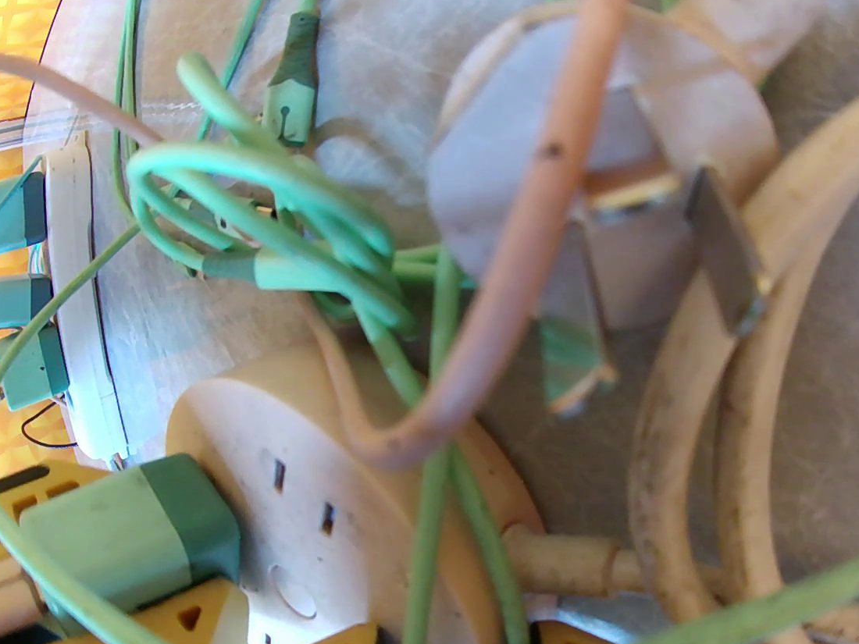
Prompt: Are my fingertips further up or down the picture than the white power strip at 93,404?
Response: down

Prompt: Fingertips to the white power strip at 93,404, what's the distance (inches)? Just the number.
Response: 10.7

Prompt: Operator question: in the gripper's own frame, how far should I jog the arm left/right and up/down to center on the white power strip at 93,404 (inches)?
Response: left 8.3, down 2.1

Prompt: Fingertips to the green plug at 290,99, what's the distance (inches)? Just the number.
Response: 4.4

